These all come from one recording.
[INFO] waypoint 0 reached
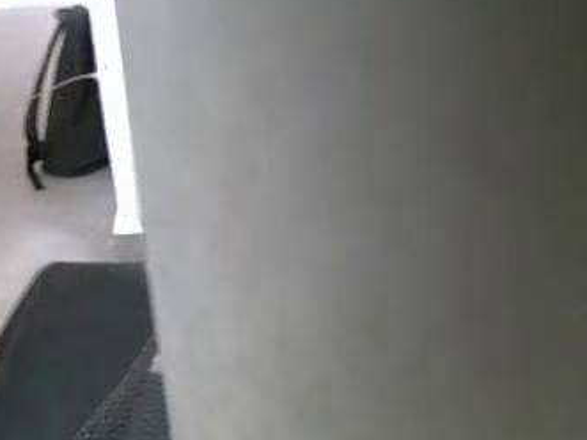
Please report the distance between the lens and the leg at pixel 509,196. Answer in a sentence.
The distance from the camera to the leg at pixel 509,196 comes out to 4.6 cm.
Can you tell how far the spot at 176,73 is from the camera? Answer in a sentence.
In camera coordinates, the spot at 176,73 has a depth of 5.2 cm.
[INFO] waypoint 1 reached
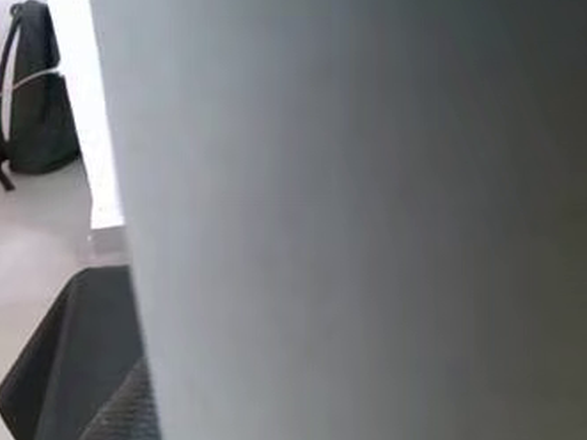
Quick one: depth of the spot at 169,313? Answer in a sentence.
Relative to the camera, the spot at 169,313 sits at a depth of 5.9 cm.
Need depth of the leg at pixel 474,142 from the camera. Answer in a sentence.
The leg at pixel 474,142 sits 4.1 cm from the camera.
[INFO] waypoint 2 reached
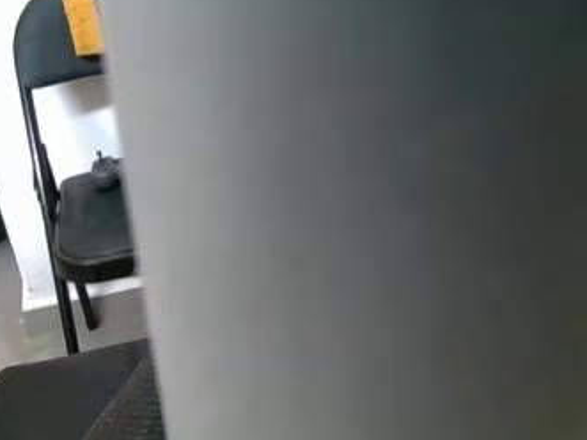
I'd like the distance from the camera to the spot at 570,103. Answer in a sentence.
In camera coordinates, the spot at 570,103 has a depth of 4.4 cm.
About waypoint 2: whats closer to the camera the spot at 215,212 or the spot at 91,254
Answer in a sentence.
Between the spot at 215,212 and the spot at 91,254, the one that comes first in depth is the spot at 215,212.
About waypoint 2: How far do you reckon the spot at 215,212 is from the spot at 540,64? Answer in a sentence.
The distance from the spot at 215,212 to the spot at 540,64 is 2.6 cm.
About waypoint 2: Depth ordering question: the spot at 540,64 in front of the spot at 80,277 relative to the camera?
Yep.
